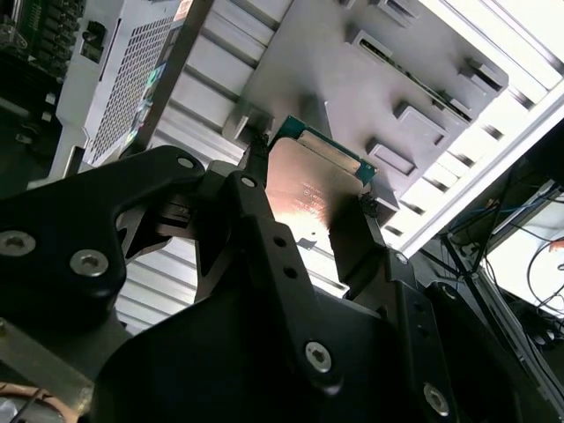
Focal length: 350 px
How far is pixel (221,337) from where the picture was taken?
[a] 66 millimetres
[b] 30 millimetres
Answer: a
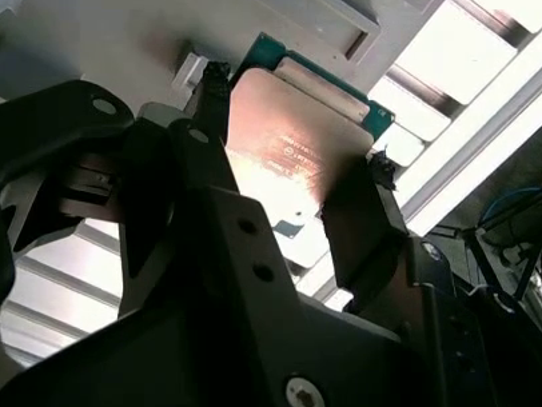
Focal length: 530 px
How far is pixel (214,50) from where the picture was taken?
[a] 215 millimetres
[b] 409 millimetres
Answer: a
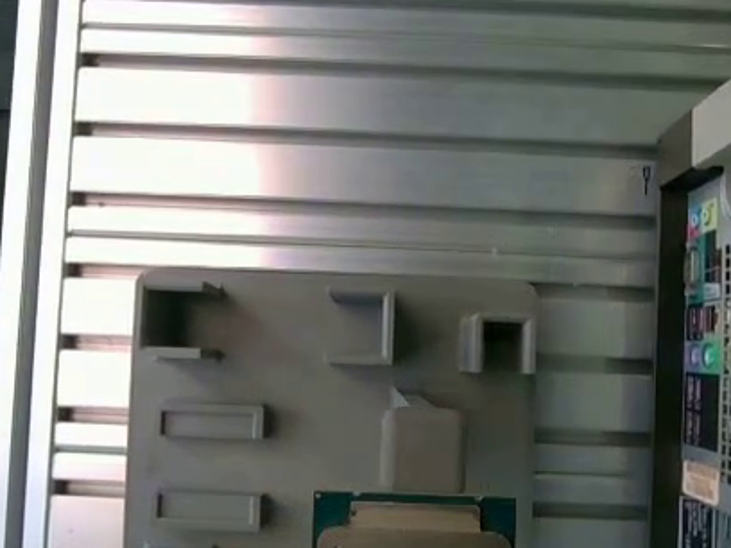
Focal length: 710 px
How far is pixel (676,228) from where the picture was taken?
[a] 823 millimetres
[b] 375 millimetres
[c] 3972 millimetres
[d] 1808 millimetres
Answer: b
